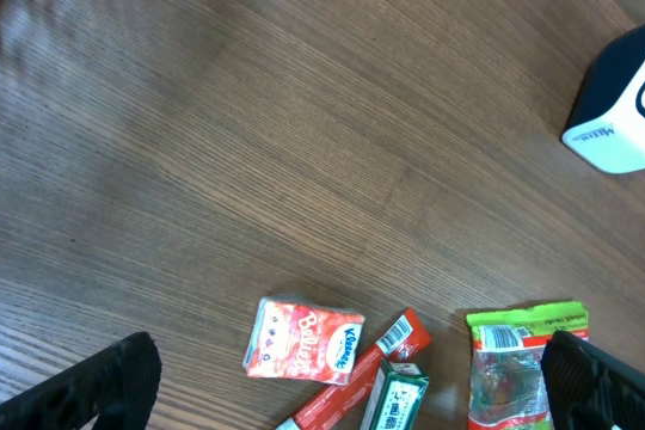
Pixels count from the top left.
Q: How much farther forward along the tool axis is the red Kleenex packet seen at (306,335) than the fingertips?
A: 12.8 cm
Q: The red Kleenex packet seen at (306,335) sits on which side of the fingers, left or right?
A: Left
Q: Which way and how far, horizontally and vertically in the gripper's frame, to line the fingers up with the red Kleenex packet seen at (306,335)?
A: 3.1 cm left / 11.4 cm down
